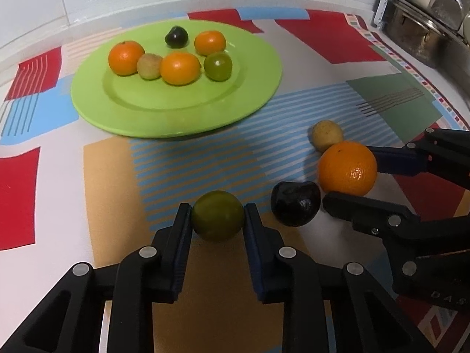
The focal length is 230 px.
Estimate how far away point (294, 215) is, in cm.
11.8
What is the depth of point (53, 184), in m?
0.143
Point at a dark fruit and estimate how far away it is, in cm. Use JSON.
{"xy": [294, 201], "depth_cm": 11.8}
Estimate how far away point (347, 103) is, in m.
0.213
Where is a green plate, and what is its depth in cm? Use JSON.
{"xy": [132, 105], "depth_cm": 18.6}
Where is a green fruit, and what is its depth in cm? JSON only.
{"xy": [216, 214], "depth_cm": 10.6}
